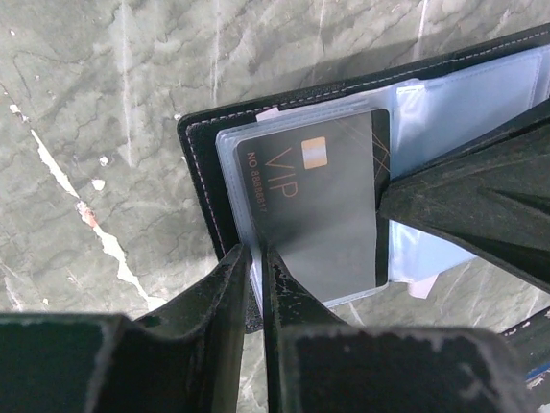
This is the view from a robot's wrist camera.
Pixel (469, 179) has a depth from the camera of 5 in.
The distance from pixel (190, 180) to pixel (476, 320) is 8 in.
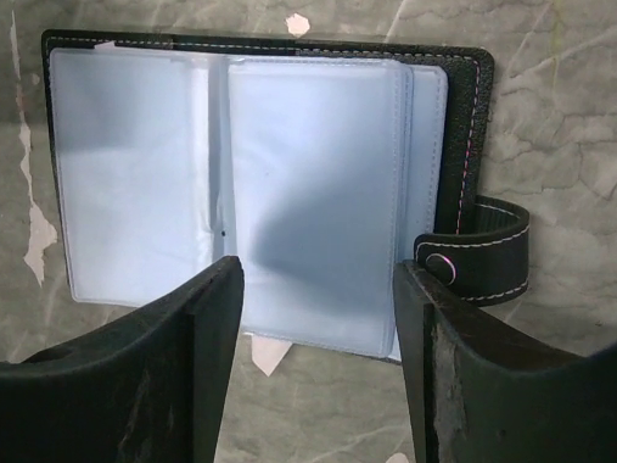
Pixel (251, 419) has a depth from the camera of 8 in.
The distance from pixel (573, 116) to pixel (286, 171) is 3 in.
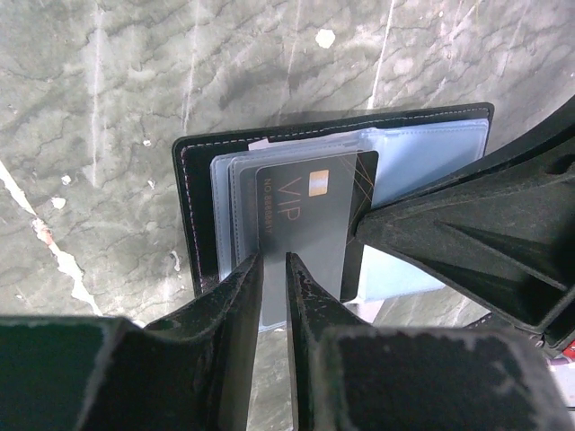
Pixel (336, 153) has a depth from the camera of 6 in.
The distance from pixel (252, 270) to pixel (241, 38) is 3 in.
